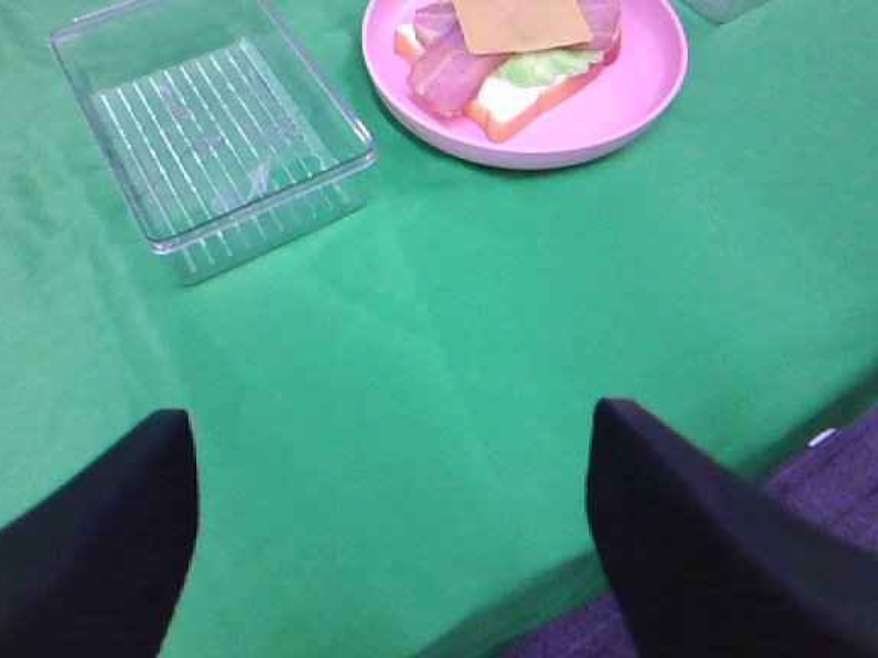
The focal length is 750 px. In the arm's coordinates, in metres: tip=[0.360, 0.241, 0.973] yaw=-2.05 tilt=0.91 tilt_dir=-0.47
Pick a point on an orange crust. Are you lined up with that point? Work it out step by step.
Orange crust: at (498, 131)
Spot straight below the gripper: (377, 625)
Error right in the picture ~ 0.072 m
Error up in the picture ~ 0.276 m
Picture right, in the arm's axes = (cos(yaw), sin(yaw)) = (cos(-2.05), sin(-2.05)) = (-0.461, -0.887)
Picture up, in the arm's axes = (-sin(yaw), cos(yaw)) = (0.887, -0.461)
Move = error right * picture right + error up * picture up = 0.072 * (-0.461, -0.887) + 0.276 * (0.887, -0.461) = (0.212, -0.191) m
New position = tip + move = (0.360, 0.241) + (0.212, -0.191) = (0.572, 0.050) m
Length of the move = sqrt(0.212**2 + (-0.191)**2) = 0.285 m
Lined up (within 0.02 m)? 0.285 >= 0.02, so no
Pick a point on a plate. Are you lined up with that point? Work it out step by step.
Plate: at (615, 108)
Spot straight below the gripper: (377, 625)
Error right in the picture ~ 0.152 m
Error up in the picture ~ 0.304 m
Picture right, in the arm's axes = (cos(yaw), sin(yaw)) = (cos(-2.05), sin(-2.05)) = (-0.461, -0.887)
Picture up, in the arm's axes = (-sin(yaw), cos(yaw)) = (0.887, -0.461)
Move = error right * picture right + error up * picture up = 0.152 * (-0.461, -0.887) + 0.304 * (0.887, -0.461) = (0.200, -0.275) m
New position = tip + move = (0.360, 0.241) + (0.200, -0.275) = (0.560, -0.034) m
Length of the move = sqrt(0.200**2 + (-0.275)**2) = 0.340 m
Lined up (within 0.02 m)? 0.340 >= 0.02, so no
